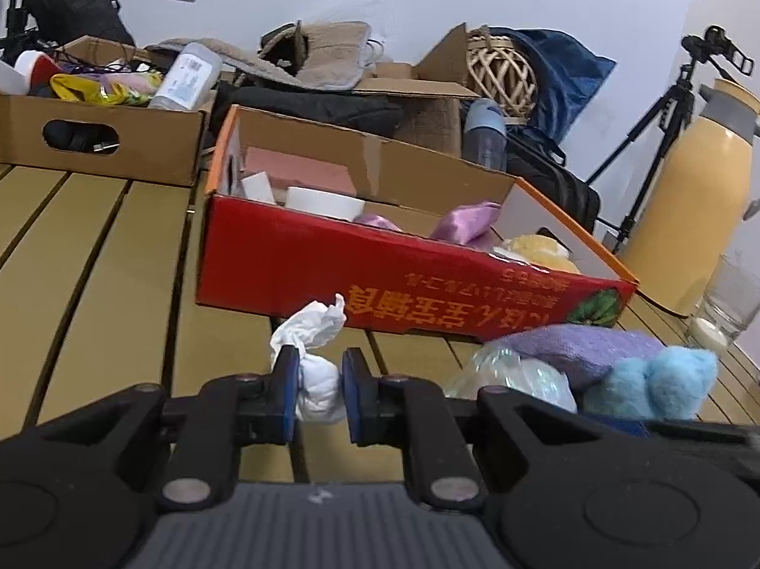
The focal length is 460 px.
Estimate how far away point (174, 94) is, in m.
0.36
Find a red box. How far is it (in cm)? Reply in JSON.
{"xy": [268, 260], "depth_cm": 24.7}
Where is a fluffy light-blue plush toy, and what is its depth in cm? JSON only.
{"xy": [670, 385], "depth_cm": 20.1}
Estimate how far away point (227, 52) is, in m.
0.53
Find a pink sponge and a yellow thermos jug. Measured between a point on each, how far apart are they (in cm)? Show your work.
Pink sponge: at (285, 171), depth ≈ 39.8 cm
Yellow thermos jug: at (698, 202), depth ≈ 41.6 cm
Difference across the image ≈ 48.9 cm
Depth difference = 41.6 - 39.8 = 1.8 cm
Total distance = sqrt(difference across the image^2 + depth difference^2) = sqrt(48.9^2 + 1.8^2) = 48.9 cm
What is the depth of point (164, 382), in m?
0.21
